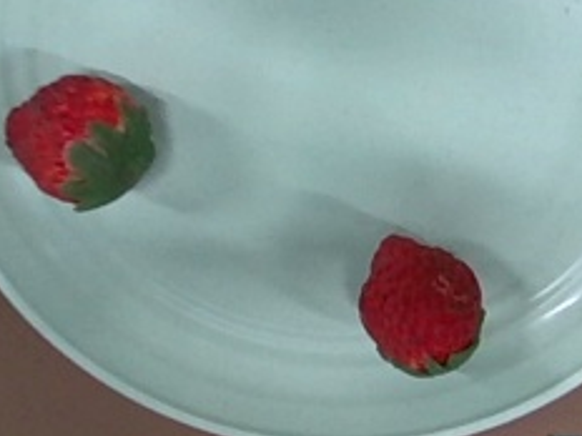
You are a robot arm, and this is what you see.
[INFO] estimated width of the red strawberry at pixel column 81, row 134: 31 mm.
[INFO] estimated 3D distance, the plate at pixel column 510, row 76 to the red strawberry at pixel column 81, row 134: 108 mm.
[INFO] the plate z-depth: 248 mm.
